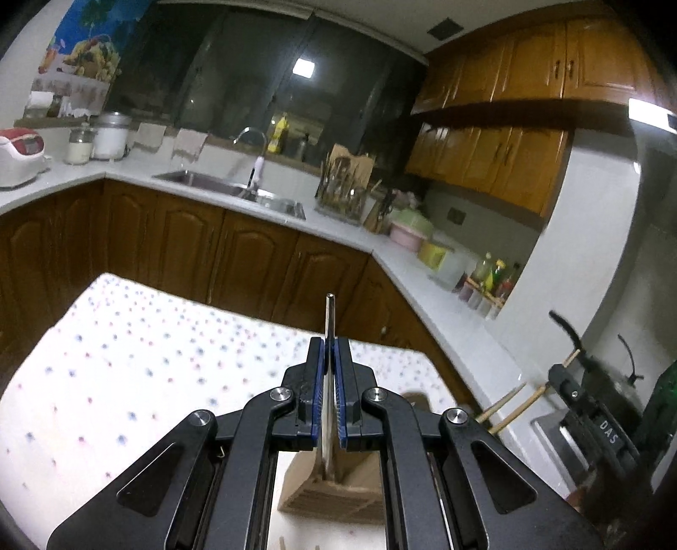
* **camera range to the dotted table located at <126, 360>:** 27.9 cm
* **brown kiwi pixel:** not in view
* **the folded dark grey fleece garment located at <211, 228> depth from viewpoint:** not found
